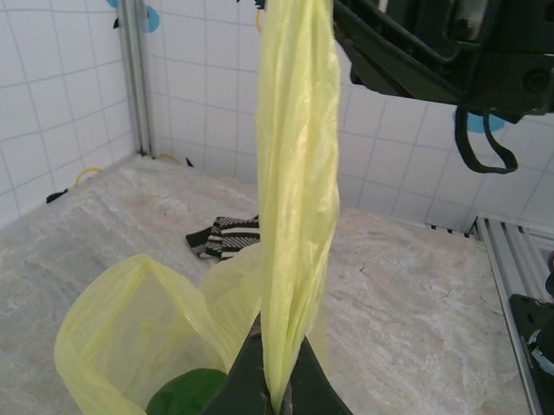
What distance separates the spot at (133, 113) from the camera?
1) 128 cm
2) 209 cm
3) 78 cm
3
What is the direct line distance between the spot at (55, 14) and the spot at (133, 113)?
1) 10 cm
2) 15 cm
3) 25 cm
3
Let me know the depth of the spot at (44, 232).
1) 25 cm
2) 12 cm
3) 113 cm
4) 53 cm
4
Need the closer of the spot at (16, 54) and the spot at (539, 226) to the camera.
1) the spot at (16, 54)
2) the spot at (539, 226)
1
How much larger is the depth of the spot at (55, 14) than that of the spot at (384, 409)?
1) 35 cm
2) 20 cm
2
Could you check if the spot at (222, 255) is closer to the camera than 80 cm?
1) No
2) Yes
2
